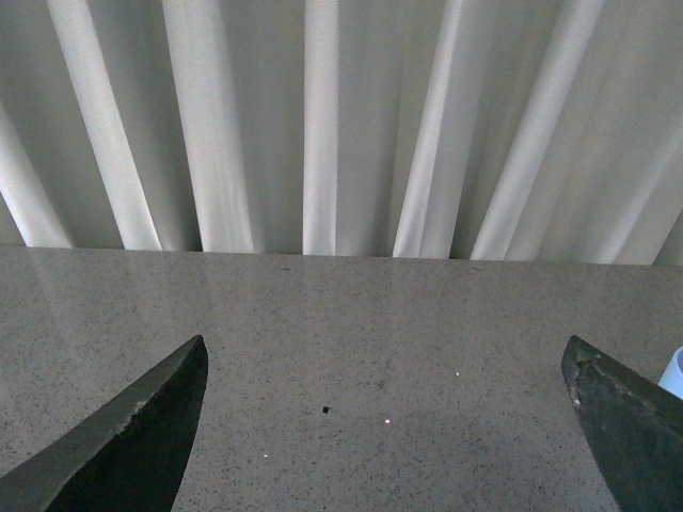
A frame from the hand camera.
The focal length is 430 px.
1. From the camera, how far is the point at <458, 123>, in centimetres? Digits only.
52.0
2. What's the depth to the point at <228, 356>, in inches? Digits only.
18.3
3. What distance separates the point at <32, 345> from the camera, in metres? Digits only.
0.471
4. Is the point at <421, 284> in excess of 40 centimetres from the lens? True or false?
true
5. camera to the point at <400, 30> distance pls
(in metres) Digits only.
0.499
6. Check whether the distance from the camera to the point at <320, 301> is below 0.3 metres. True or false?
false
